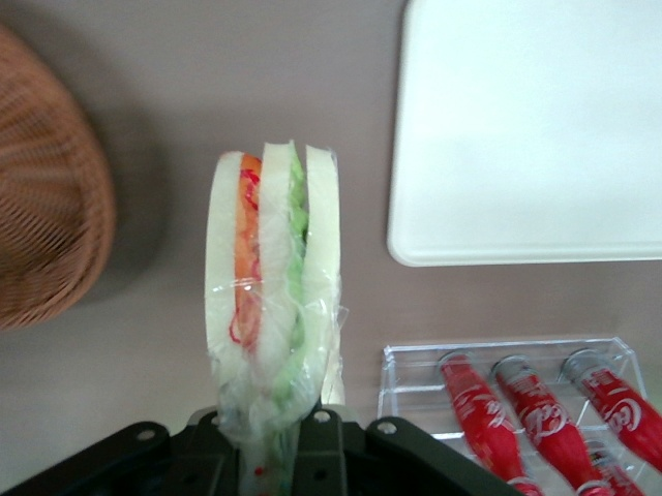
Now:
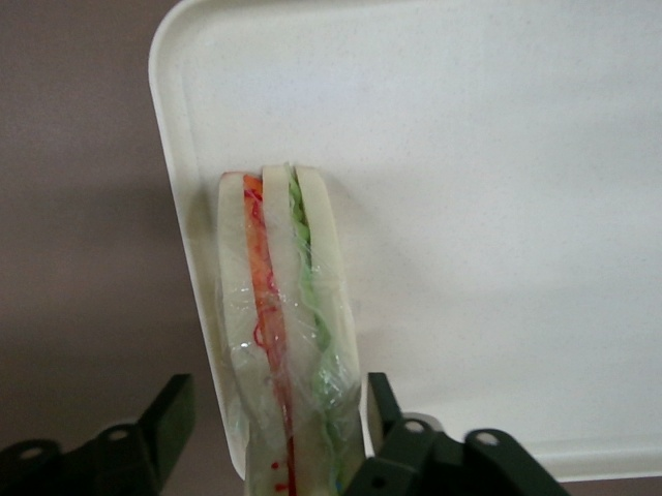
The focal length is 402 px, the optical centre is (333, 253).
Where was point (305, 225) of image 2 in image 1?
moved
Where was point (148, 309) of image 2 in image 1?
[360, 149]
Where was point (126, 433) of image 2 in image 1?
on the gripper
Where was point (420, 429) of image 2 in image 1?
on the gripper
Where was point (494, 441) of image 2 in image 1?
on the gripper
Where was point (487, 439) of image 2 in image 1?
on the gripper
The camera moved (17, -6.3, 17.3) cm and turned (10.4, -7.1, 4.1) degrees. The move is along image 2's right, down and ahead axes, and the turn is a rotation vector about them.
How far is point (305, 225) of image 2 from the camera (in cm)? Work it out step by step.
In image 1: it moved, so can't triangulate
Depth by eye ≈ 17.7 cm
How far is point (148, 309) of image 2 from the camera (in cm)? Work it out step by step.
In image 1: (360, 149)
Lens distortion: small
With the camera's turn undone = (360, 149) rotated by (-10.4, 7.1, -4.1) degrees = (404, 220)
Parallax in x = 404 - 148 = 256 px
Pixels from centre = 404 - 333 = 71 px
Depth = (focal length × move right - pixels from centre × move ahead) / parallax = (402 × 17 - 71 × 17.3) / 256 = (6834 - 1228.3) / 256 = 5605.7 / 256 = 21.9 cm
